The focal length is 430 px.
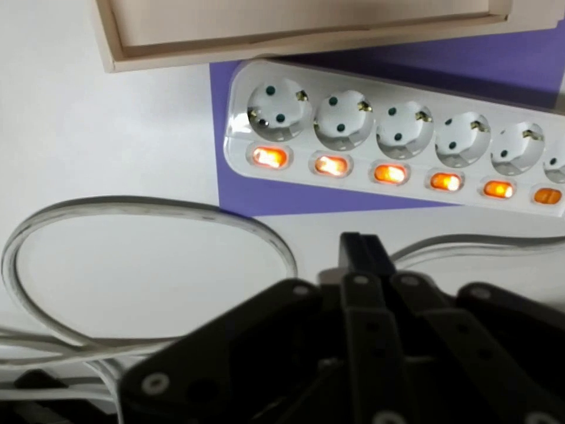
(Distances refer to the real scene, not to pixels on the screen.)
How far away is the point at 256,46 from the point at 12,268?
24.3 centimetres

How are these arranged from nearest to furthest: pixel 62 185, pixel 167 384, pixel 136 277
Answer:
pixel 167 384
pixel 62 185
pixel 136 277

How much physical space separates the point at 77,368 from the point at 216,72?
281 millimetres

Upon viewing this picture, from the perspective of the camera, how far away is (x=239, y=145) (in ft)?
0.902

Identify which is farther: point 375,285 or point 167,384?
point 375,285

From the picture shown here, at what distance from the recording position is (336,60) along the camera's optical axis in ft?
0.966

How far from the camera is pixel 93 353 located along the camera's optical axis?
0.356 meters

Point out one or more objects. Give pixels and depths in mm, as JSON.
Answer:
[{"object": "white power strip", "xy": [426, 158], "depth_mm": 290}]

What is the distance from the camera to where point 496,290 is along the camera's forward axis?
120 millimetres

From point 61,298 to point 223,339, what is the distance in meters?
0.299

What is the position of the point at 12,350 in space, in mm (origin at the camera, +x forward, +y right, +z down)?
(355, -222, 114)

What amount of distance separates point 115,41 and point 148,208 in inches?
4.48

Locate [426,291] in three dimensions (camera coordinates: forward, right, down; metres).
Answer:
(0.123, 0.041, 0.023)

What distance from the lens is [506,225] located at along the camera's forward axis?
0.371 metres

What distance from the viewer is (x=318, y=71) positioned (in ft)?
0.835

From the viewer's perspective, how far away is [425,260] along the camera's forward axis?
1.223 ft

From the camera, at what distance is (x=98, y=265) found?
0.338 meters

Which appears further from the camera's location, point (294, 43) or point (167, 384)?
point (294, 43)
